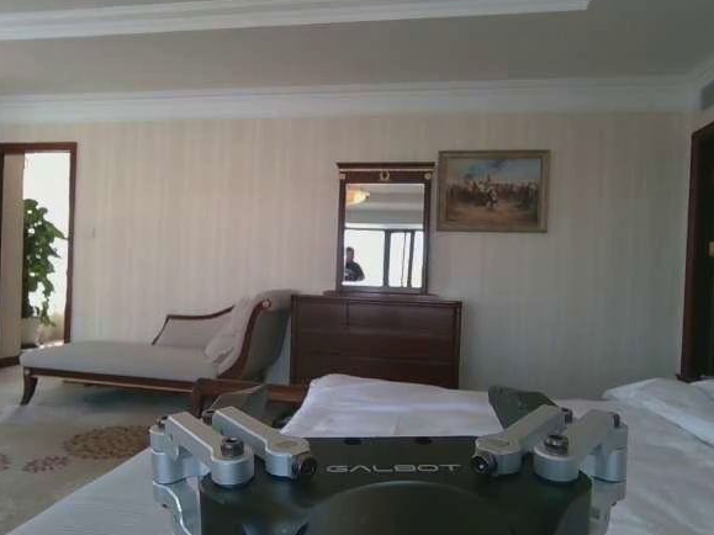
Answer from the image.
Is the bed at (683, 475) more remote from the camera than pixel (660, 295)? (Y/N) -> N
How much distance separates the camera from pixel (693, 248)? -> 3.26 m
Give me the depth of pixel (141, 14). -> 2.95 m
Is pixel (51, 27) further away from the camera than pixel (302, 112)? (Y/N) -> N
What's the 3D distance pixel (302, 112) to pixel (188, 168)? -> 1.05 m
